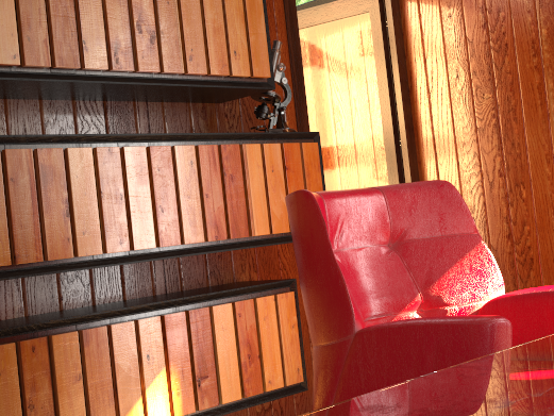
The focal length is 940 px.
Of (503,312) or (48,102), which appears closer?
(503,312)

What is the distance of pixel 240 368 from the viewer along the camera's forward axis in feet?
10.1

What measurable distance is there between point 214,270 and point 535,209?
1.39 meters

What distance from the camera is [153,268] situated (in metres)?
3.26

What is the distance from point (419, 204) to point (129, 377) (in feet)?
3.25

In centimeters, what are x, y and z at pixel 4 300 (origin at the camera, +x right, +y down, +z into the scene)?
(-81, 28, 288)

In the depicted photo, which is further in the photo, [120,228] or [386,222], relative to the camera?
[120,228]

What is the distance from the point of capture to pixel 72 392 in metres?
2.65

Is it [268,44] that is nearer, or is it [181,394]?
[181,394]

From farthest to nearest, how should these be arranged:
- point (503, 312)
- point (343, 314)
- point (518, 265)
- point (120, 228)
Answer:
point (518, 265), point (120, 228), point (503, 312), point (343, 314)

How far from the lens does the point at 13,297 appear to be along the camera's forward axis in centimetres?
290

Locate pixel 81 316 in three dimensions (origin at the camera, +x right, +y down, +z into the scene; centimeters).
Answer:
(-55, 31, 271)

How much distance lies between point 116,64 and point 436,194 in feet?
3.43

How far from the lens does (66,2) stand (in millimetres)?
2746

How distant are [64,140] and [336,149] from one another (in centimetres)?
199

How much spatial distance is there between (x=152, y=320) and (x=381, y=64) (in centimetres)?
198

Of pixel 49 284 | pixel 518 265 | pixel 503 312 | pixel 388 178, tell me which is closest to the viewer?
pixel 503 312

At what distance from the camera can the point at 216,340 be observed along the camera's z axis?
301cm

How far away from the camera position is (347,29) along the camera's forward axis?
4.44m

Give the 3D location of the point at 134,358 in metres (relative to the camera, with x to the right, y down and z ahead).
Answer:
(-0.41, 0.44, 2.80)

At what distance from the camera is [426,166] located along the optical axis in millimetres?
4257

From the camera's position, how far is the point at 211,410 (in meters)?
3.01

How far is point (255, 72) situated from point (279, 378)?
1.04 meters
